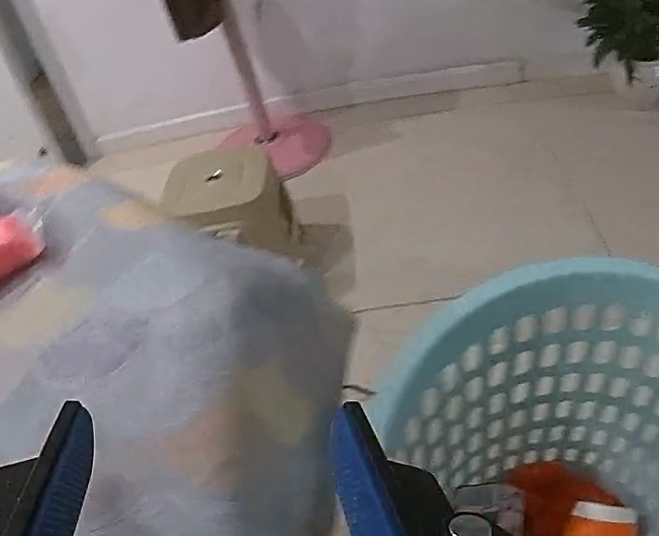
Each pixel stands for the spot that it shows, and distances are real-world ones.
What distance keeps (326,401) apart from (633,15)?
1507mm

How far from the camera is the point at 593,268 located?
30.7 centimetres

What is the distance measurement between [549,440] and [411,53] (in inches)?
60.27

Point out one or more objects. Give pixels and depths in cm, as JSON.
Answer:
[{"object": "light blue basket", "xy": [615, 439], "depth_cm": 37.4}, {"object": "cloth-covered worktop", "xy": [180, 346], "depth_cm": 23.5}]

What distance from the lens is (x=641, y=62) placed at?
140.8cm

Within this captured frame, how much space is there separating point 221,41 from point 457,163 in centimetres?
79.2

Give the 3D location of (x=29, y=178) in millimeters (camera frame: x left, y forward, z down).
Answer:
(208, 357, -64)

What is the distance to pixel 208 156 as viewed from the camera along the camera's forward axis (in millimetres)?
1237

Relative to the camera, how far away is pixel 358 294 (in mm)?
1218

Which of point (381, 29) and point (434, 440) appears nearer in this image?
point (434, 440)

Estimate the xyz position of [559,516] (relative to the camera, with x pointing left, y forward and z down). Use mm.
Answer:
(-180, 376, 180)

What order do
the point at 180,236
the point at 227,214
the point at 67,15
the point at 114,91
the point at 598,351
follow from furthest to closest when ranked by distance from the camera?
the point at 114,91
the point at 67,15
the point at 227,214
the point at 598,351
the point at 180,236

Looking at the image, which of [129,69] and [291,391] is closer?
[291,391]

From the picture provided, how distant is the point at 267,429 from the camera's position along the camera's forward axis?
0.217 meters

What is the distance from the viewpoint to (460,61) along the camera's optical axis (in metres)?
1.718

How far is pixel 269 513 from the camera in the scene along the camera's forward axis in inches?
7.45

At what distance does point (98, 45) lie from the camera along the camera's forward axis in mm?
1619

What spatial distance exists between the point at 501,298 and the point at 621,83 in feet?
5.026
